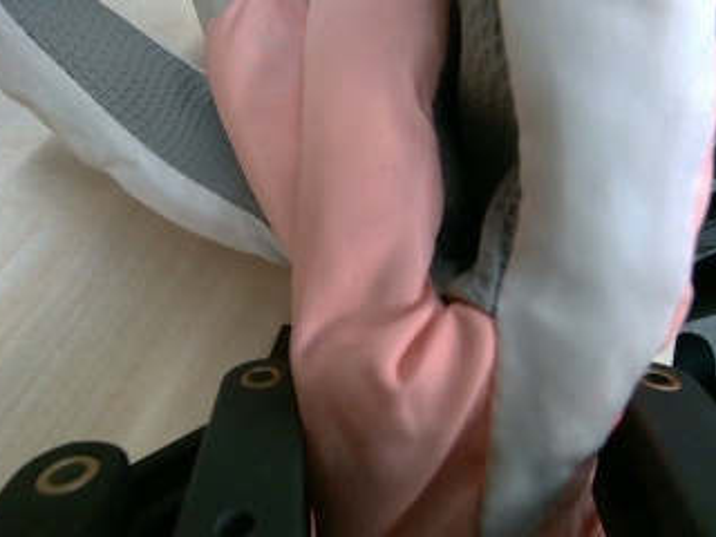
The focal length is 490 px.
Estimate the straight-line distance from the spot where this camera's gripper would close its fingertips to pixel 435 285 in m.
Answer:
0.047

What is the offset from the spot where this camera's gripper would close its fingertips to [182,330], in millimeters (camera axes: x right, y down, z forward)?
(-61, 8, 15)

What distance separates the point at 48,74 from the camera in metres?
0.094

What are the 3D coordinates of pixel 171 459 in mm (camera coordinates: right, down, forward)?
(-27, 28, 71)

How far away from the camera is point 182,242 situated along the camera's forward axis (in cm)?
13.2

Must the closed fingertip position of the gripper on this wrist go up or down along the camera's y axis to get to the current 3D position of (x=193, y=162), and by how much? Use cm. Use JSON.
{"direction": "up", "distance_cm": 2.8}

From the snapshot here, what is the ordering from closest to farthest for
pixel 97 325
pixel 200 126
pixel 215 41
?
pixel 215 41 → pixel 200 126 → pixel 97 325

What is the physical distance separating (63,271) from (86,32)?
54 millimetres

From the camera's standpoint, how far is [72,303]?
11.8cm

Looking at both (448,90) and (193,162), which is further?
(193,162)

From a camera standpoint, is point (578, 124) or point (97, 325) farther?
point (97, 325)

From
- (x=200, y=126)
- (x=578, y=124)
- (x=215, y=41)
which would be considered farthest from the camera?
(x=200, y=126)

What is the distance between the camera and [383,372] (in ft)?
0.197

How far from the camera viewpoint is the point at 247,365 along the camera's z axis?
0.273 feet

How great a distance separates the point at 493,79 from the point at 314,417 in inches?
2.04

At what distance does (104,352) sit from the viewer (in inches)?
4.67

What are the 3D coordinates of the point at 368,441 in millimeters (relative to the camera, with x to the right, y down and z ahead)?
(1, 22, 63)

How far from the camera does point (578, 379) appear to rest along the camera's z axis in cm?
5.9

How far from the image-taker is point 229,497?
0.178 feet

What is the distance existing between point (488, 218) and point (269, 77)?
0.126ft

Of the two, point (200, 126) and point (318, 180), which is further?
point (200, 126)

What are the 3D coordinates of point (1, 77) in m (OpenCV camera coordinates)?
(-0.067, -0.036, 0.094)

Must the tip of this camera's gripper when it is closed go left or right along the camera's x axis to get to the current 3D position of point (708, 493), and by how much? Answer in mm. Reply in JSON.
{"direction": "right", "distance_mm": 22}

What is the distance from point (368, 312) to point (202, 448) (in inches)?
1.06

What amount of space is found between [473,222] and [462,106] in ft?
0.058

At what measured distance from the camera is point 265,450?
0.062 meters
